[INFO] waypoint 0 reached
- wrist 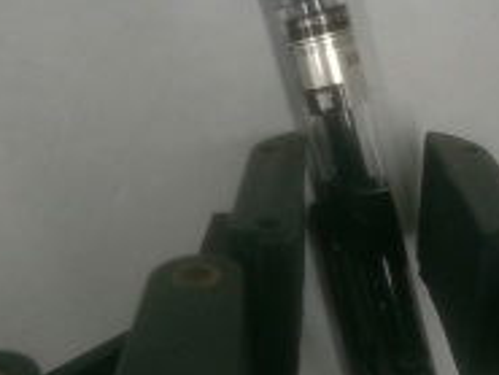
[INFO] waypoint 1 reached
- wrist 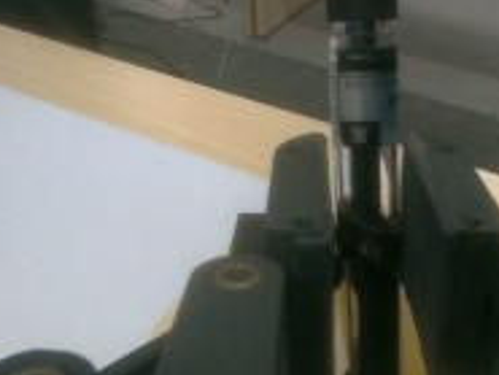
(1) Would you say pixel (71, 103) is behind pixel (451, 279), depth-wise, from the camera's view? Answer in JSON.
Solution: {"value": true}
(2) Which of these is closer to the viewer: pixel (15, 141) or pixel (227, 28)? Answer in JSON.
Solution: {"value": "pixel (15, 141)"}
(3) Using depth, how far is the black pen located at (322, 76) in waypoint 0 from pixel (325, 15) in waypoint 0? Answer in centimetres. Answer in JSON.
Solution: {"value_cm": 1.1}
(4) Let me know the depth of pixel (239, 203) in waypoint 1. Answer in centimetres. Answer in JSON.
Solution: {"value_cm": 35.3}
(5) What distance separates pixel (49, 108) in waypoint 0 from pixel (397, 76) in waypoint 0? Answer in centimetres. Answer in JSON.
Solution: {"value_cm": 6.2}
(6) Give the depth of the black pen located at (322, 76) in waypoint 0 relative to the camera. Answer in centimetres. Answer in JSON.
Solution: {"value_cm": 9.3}
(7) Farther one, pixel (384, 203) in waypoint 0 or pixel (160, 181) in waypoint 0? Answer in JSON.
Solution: {"value": "pixel (160, 181) in waypoint 0"}
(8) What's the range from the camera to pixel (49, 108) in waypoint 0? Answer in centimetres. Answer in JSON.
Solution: {"value_cm": 10.3}
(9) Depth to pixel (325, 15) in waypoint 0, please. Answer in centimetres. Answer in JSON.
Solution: {"value_cm": 9.4}
